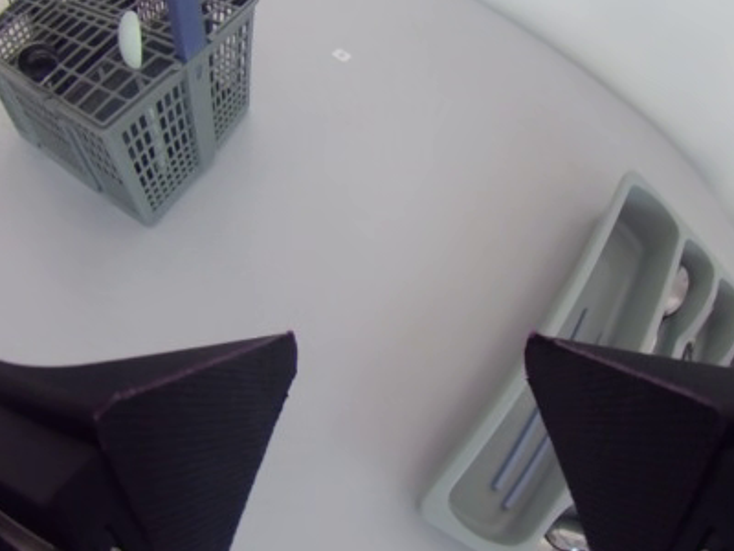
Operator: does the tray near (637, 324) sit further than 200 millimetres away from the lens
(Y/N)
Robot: Y
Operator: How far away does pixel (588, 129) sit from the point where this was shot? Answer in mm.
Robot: 433 millimetres
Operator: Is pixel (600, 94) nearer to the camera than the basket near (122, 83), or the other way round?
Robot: the basket near (122, 83)
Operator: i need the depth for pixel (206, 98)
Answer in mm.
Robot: 255 millimetres
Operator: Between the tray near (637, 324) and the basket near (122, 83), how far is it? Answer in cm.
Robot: 41.9 centimetres
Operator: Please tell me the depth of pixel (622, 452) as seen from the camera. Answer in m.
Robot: 0.059 metres
